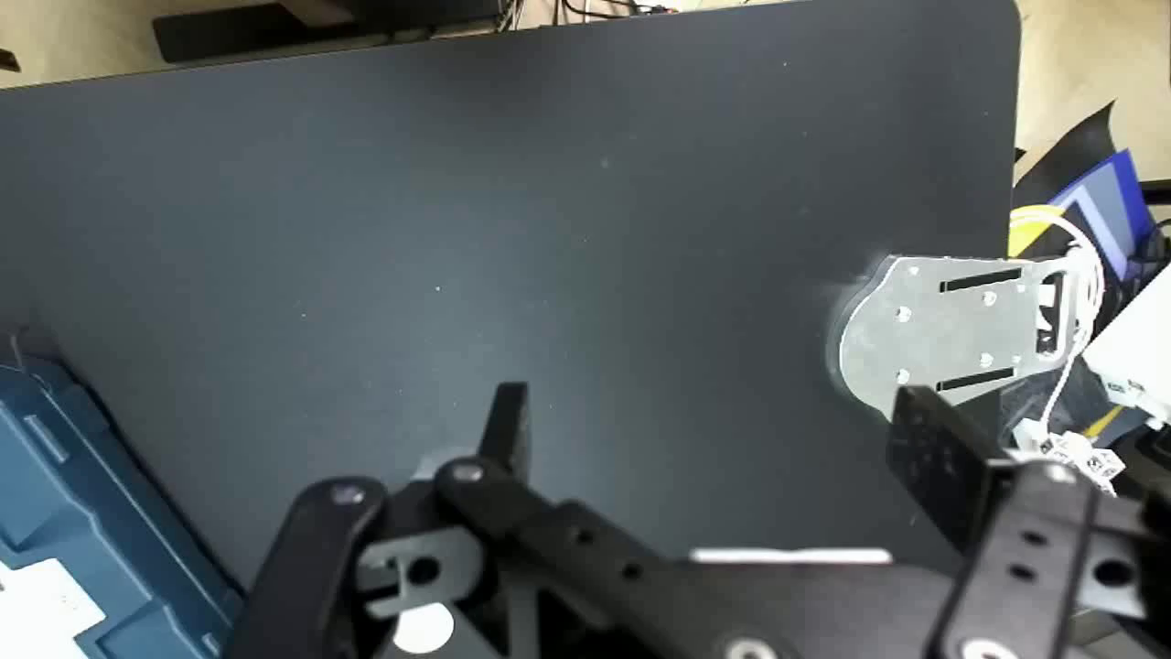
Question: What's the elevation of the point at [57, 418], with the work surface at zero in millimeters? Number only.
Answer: 54

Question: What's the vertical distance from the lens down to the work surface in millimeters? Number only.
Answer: 620

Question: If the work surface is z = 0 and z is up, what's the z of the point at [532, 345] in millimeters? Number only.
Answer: 0

